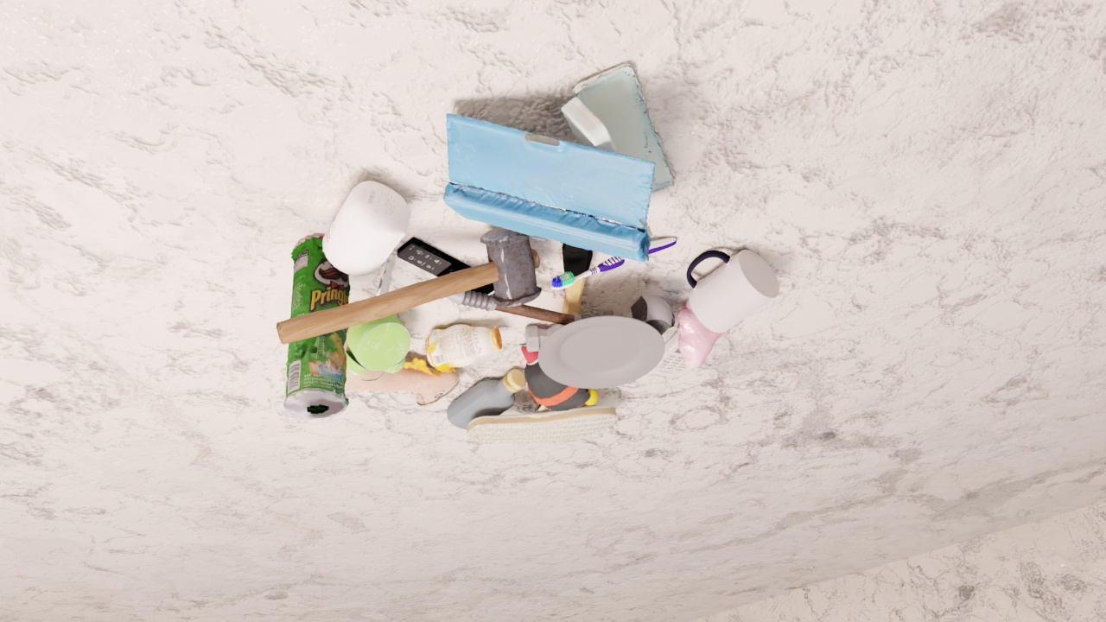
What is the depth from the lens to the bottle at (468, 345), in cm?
116.8
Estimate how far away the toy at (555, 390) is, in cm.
123.9
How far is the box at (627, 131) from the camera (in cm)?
88.0
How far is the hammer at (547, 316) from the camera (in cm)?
108.4
